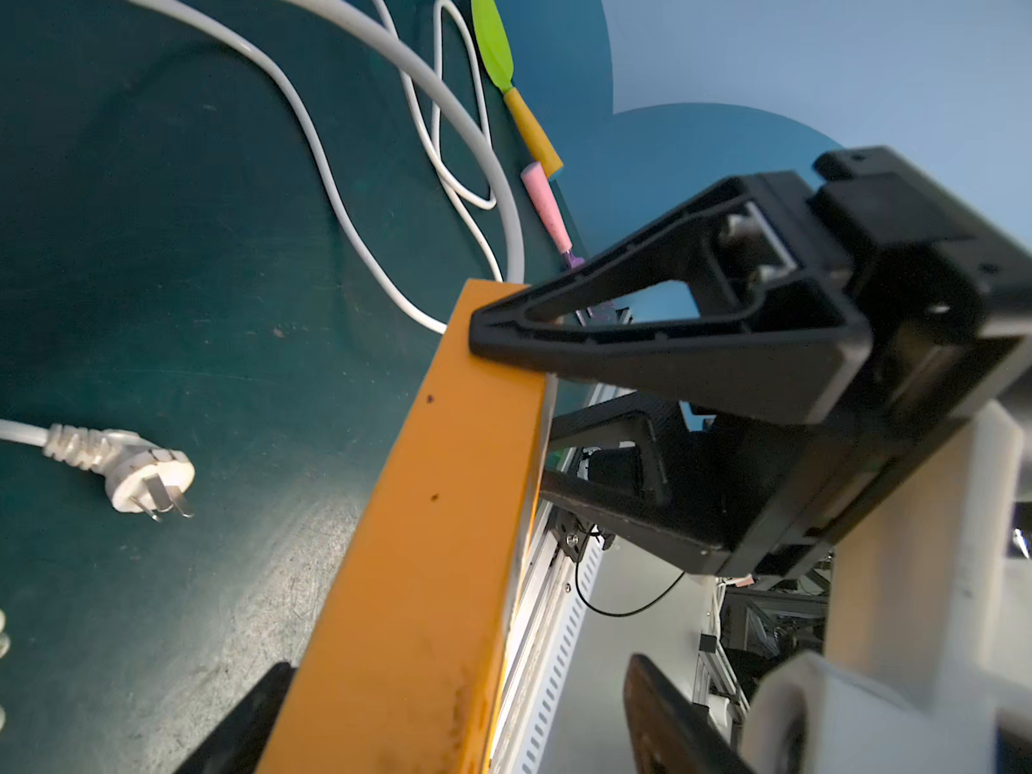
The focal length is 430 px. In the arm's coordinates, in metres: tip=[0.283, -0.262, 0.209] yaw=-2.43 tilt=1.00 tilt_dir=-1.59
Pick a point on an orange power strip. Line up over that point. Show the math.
Orange power strip: pixel (420, 536)
Where the gripper would land: (195, 579)
Offset right in the image ≈ -0.010 m, ignoring height (the point only appears right of the landing spot because of the viewpoint)
Offset up in the image ≈ 0.026 m
Image right, in the arm's axes = (cos(yaw), sin(yaw)) = (cos(-2.43), sin(-2.43)) = (-0.757, -0.653)
Image up, in the arm's axes = (-sin(yaw), cos(yaw)) = (0.653, -0.757)
Move = offset right × image right + offset up × image up = -0.010 × (-0.757, -0.653) + 0.026 × (0.653, -0.757) = (0.025, -0.013) m
Goal = tip + move = (0.283, -0.262) + (0.025, -0.013) = (0.308, -0.275) m
Distance to move = √(0.025² + (-0.013)²) = 0.028 m
Lined up already (within 0.02 m)? 0.028 ≥ 0.02, so no
